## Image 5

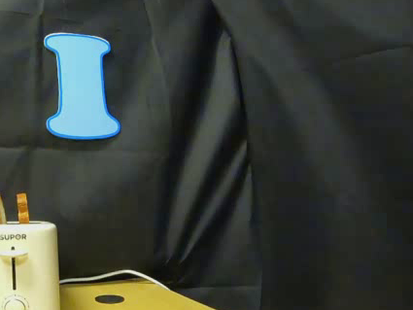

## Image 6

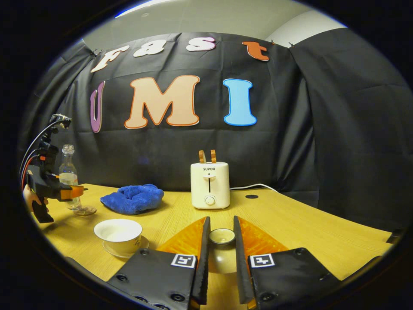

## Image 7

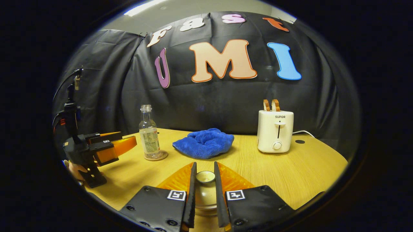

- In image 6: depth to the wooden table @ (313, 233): 0.190 m
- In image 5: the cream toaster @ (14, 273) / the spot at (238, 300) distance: 0.555 m
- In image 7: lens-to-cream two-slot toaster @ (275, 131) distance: 0.312 m
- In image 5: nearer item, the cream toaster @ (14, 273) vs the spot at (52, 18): the cream toaster @ (14, 273)
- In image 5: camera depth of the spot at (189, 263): 0.728 m
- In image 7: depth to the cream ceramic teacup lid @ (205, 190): 0.092 m
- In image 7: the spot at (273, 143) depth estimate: 0.314 m
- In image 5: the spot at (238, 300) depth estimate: 0.708 m
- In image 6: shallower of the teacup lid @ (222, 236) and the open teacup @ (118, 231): the teacup lid
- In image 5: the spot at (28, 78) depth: 0.618 m
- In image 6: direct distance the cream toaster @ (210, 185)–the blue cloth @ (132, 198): 0.274 m
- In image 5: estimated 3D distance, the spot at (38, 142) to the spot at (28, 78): 0.176 m
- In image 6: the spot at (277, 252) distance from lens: 0.062 m
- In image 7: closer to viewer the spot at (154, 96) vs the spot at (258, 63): the spot at (258, 63)
